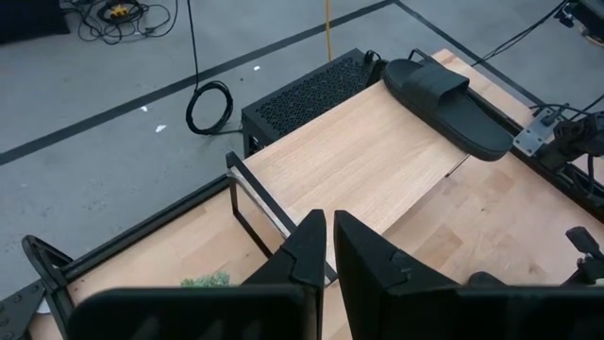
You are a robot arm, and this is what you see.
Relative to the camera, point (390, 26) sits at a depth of 97.3 in.
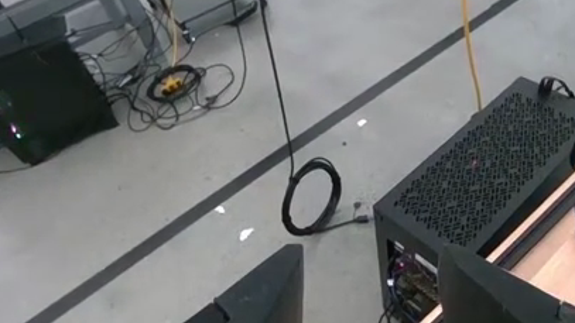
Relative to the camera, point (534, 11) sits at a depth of 92.8 in.
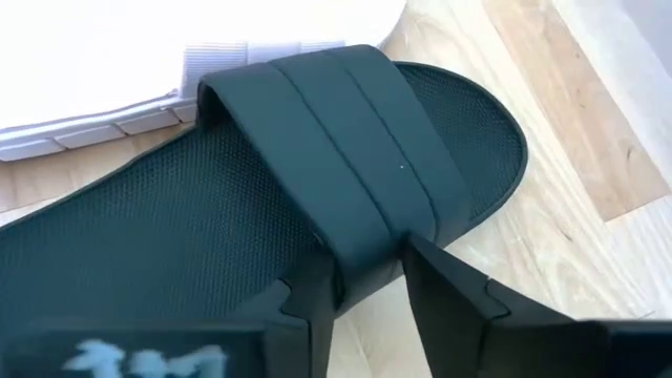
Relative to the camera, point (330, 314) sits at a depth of 3.2 in.
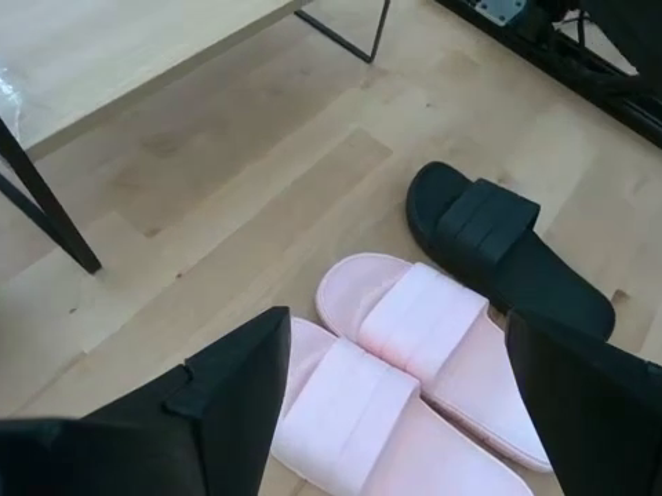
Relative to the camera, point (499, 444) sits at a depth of 13.3 in.
